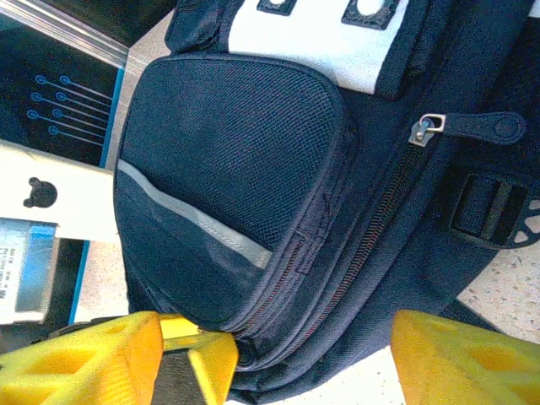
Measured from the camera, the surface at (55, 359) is 7.0 cm away.
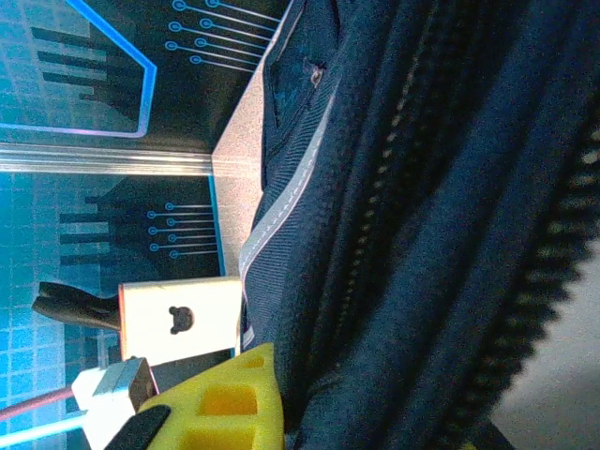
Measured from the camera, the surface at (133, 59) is 54.9 cm away.
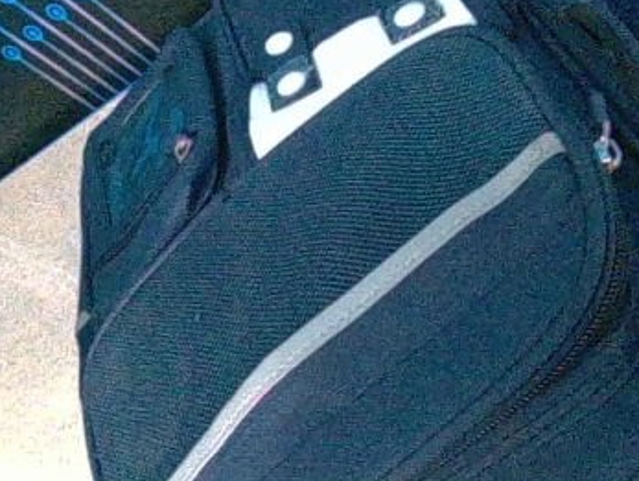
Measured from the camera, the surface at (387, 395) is 21.6 cm away.
